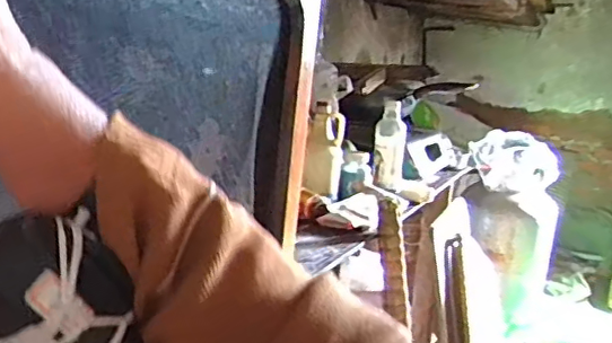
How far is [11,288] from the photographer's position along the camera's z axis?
0.213 meters

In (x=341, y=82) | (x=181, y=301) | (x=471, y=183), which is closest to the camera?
(x=181, y=301)

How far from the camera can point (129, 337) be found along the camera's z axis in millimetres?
242

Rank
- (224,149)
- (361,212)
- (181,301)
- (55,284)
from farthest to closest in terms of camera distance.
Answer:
(361,212) > (224,149) > (181,301) > (55,284)

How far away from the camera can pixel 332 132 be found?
4.170 ft

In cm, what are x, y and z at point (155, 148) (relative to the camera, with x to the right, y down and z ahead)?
(-6.1, -0.9, 25.5)

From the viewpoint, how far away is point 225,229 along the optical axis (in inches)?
10.14

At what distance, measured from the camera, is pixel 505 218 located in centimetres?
235.7

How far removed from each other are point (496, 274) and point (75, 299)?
243.4cm

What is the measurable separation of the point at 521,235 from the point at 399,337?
7.556ft

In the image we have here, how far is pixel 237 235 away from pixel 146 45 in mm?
261

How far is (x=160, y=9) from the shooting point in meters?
0.482

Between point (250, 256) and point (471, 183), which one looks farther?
point (471, 183)

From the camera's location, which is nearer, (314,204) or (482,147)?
(314,204)

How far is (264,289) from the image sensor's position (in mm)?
257

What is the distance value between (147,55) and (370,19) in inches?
87.02

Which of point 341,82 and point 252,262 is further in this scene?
point 341,82

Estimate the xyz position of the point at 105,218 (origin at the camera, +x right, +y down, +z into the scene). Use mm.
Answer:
(-76, 18, 238)

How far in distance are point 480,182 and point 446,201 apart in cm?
49.0

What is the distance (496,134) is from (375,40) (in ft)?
2.261

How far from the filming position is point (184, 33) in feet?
1.677

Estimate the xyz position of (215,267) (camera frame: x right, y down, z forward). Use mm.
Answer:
(-36, 38, 251)

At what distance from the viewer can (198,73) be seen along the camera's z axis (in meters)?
0.538
